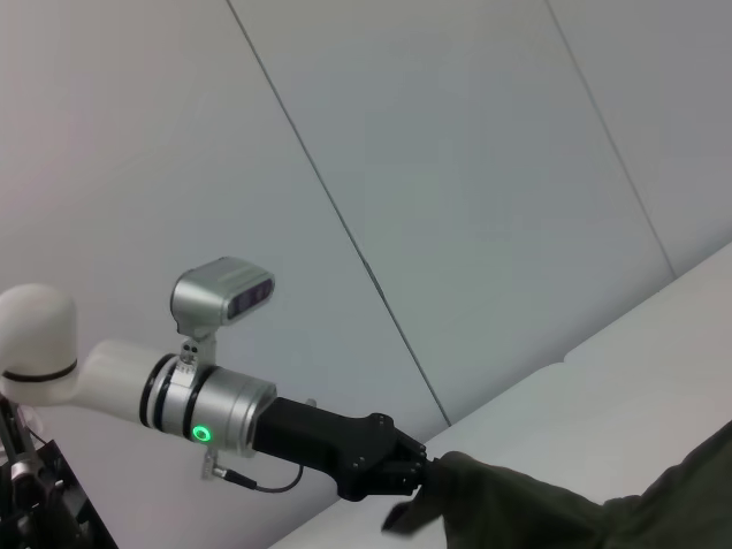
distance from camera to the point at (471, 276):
90.0 centimeters
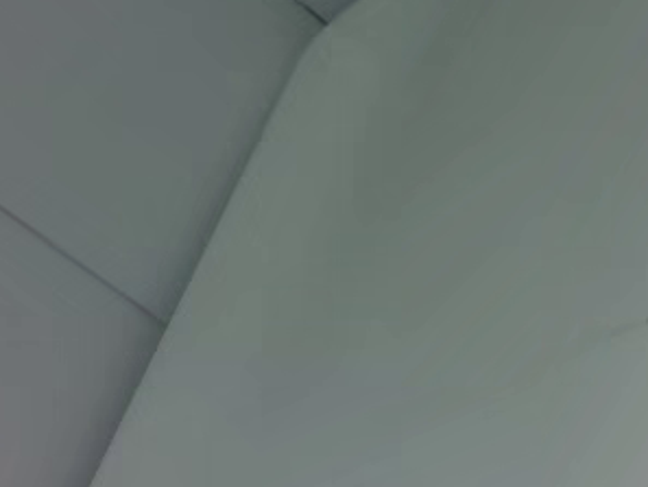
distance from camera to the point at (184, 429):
93.0 centimeters
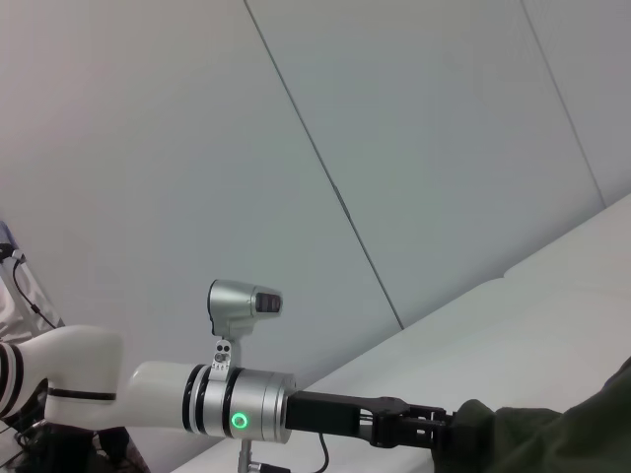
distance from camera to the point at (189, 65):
77.5 centimeters
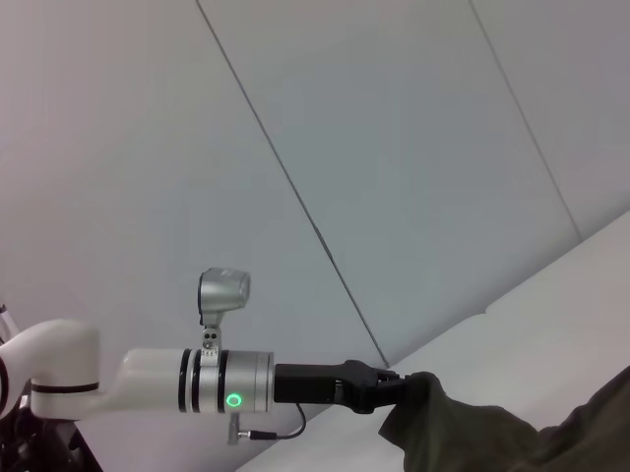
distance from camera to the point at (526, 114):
95.7 centimeters
